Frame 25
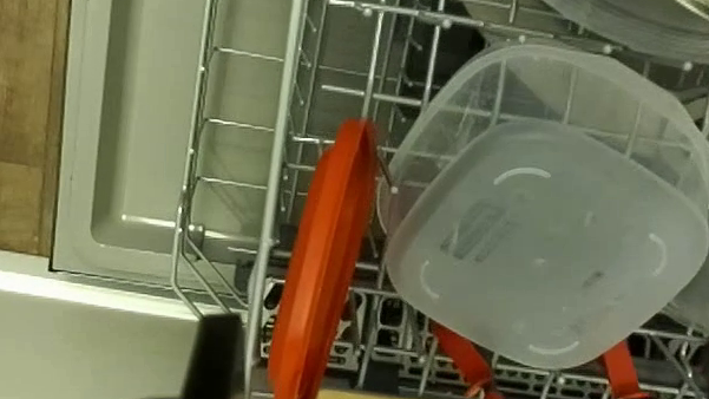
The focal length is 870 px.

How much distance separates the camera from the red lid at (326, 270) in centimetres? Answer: 41.6 cm
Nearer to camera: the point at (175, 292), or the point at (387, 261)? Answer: the point at (387, 261)
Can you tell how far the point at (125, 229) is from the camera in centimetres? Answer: 88.8 cm
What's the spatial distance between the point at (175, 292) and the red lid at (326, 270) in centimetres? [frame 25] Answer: 54.0 cm
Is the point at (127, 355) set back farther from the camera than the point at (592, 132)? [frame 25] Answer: yes
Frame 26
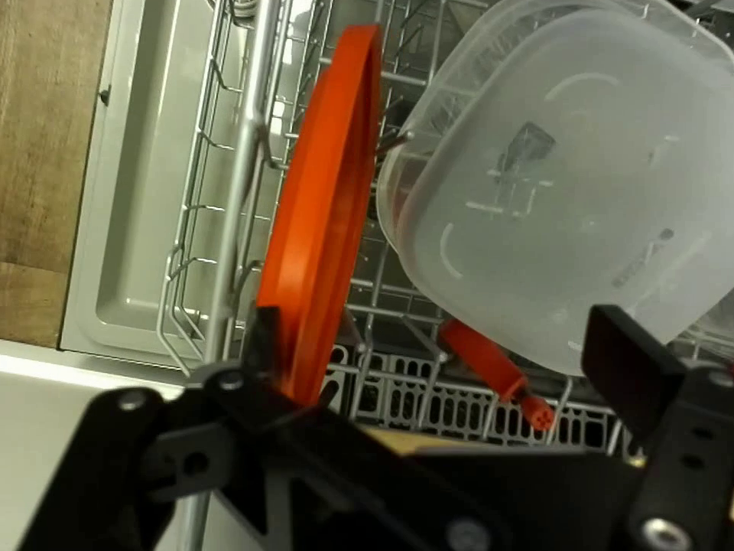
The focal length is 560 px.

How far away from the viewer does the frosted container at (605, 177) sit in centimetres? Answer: 23.5 cm
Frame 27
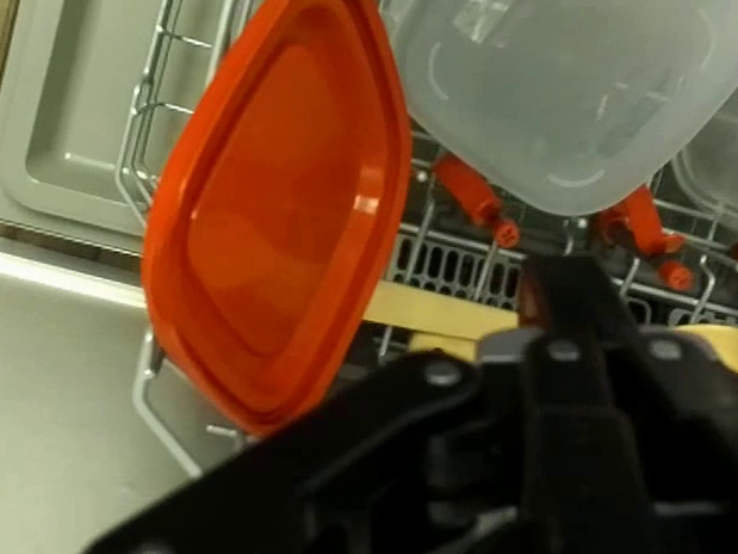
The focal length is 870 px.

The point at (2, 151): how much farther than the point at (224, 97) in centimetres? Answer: 49.9 cm
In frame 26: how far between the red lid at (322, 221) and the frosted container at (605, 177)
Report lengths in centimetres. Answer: 12.4 cm
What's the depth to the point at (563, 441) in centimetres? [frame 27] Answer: 9.9 cm
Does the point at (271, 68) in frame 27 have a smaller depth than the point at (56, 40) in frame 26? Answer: yes
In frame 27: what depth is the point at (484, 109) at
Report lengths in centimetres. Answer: 39.8 cm
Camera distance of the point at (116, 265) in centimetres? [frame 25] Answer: 88.2 cm
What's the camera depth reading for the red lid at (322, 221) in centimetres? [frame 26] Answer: 18.6 cm
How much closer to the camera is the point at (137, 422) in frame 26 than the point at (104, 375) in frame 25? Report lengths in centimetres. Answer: 76.4 cm
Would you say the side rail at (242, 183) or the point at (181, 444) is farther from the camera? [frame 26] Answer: the side rail at (242, 183)
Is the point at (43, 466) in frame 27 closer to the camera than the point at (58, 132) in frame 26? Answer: yes
